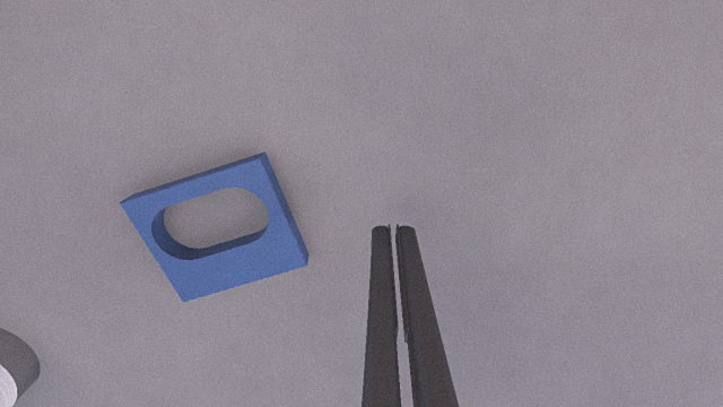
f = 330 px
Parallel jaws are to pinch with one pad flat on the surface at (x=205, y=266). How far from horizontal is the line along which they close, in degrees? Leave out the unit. 90
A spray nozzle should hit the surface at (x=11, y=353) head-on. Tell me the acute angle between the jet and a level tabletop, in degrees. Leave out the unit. 0
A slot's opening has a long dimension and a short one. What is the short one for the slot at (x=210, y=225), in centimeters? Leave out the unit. 2.9
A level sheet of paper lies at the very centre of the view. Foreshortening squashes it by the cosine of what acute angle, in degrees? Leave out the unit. 22
